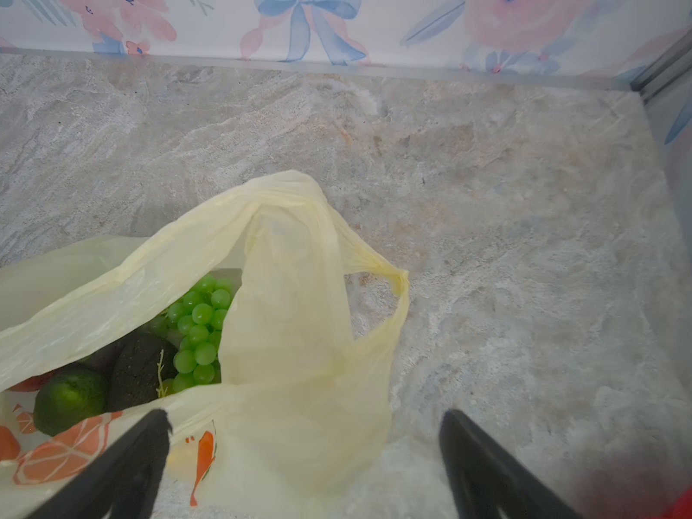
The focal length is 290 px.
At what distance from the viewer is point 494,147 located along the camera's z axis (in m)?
0.428

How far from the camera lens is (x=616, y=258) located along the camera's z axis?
396mm

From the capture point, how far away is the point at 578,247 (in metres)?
0.394

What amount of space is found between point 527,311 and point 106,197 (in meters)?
0.528

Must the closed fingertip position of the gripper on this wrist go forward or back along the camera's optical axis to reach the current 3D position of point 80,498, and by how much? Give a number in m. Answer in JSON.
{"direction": "back", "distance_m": 0.040}

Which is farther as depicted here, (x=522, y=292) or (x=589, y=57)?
(x=589, y=57)

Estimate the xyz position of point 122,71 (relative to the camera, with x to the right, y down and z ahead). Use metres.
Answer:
(-0.339, -0.266, 0.398)

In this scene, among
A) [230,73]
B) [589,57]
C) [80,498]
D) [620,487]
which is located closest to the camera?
[80,498]

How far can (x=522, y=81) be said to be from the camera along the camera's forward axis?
1.546 feet

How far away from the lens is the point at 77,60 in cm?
39.4

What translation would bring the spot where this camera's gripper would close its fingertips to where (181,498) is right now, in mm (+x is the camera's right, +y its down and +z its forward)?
(-146, 163, 165)

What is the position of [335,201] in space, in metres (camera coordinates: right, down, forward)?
(-0.017, -0.069, 0.372)

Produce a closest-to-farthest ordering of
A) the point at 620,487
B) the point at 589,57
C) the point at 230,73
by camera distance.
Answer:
the point at 620,487
the point at 230,73
the point at 589,57

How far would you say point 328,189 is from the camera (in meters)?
0.376

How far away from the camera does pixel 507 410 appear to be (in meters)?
0.325

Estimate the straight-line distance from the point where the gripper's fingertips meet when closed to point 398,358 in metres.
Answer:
0.246

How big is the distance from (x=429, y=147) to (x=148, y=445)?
1.393 ft

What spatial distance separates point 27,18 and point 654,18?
838mm

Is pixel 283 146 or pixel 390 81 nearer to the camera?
pixel 283 146

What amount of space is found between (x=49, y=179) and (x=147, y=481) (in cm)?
44.9

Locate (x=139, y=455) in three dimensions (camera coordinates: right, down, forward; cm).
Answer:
(-5.6, 4.9, 7.1)

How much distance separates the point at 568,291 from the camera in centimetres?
37.4

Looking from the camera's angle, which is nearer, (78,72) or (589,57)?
(78,72)

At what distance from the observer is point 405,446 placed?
30.1cm

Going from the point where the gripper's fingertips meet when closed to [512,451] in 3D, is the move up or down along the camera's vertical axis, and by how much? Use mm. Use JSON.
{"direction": "down", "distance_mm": 128}

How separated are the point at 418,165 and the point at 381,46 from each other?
17.5cm

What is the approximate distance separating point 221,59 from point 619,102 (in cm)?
58.9
